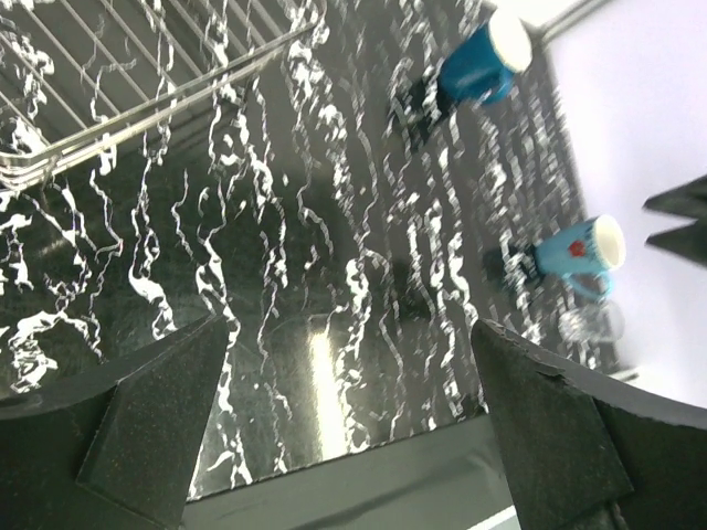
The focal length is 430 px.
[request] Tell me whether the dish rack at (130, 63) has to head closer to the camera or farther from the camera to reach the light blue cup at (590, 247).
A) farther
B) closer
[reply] A
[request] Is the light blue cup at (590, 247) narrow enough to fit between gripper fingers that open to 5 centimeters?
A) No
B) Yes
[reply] A
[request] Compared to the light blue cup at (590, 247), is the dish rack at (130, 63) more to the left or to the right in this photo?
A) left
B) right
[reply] A
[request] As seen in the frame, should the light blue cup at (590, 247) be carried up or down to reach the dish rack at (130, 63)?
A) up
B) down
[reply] A
